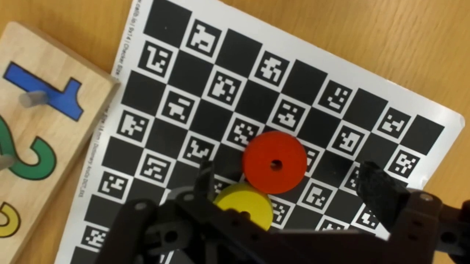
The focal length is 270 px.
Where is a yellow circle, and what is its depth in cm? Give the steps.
Pixel: (257, 205)
Edge pixels: (222, 190), (273, 214)
Size in pixels = sqrt((273 - 222)^2 + (214 - 190)^2) = 56 px
True size ≈ 3.4 cm
Distance from the camera = focal length * true size / size in pixels = 270 * 3.4 / 56 = 16.4 cm
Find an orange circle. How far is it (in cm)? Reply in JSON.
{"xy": [275, 162], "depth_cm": 15.7}
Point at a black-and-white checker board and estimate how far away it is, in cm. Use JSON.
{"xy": [422, 102], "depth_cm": 15.5}
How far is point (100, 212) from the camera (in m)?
0.167
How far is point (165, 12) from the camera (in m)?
0.137
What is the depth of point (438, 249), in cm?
11.5
